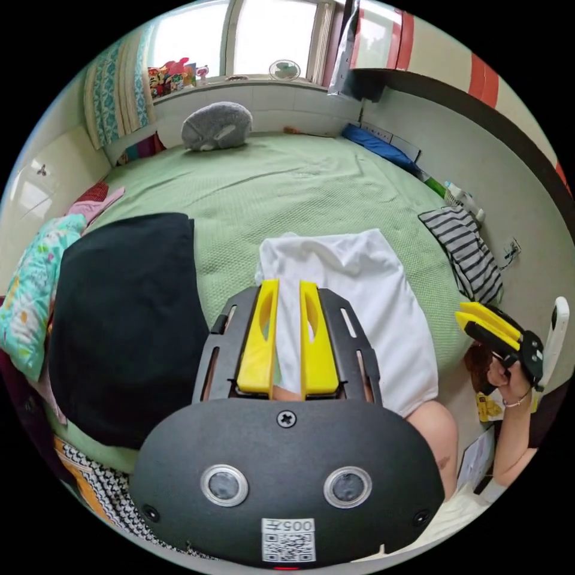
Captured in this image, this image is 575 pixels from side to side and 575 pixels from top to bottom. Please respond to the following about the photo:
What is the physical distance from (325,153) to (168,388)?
1.065 metres

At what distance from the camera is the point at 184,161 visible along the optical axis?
1.918ft

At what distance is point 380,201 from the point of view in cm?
46.1

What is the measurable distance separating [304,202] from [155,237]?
35.5cm

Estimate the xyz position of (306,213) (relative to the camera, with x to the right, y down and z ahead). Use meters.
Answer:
(0.043, -0.197, 0.391)

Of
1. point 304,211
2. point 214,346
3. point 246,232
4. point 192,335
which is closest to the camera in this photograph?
point 214,346

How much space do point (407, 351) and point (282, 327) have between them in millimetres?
222

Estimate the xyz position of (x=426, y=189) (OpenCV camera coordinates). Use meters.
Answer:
(0.783, -0.590, 0.661)

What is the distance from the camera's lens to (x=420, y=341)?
245 millimetres

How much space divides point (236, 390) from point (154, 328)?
0.563 ft

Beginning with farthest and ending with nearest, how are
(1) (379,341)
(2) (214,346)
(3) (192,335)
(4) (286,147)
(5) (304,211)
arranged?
1. (4) (286,147)
2. (5) (304,211)
3. (1) (379,341)
4. (3) (192,335)
5. (2) (214,346)

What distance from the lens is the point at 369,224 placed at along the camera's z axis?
1.273 ft

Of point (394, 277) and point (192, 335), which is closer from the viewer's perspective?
point (192, 335)

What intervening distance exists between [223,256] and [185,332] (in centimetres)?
17.6

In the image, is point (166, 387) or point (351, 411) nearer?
point (351, 411)

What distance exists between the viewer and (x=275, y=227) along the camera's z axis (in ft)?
1.172

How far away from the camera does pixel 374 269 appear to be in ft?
0.985

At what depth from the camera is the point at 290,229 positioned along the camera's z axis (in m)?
0.360

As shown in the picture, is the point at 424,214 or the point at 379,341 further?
the point at 424,214

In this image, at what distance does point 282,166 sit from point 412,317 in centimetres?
66.9

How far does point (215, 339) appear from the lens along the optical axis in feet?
0.254

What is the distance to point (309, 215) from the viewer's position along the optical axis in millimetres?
389

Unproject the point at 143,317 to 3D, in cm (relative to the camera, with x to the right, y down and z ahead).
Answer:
(-18.2, 3.1, 16.0)
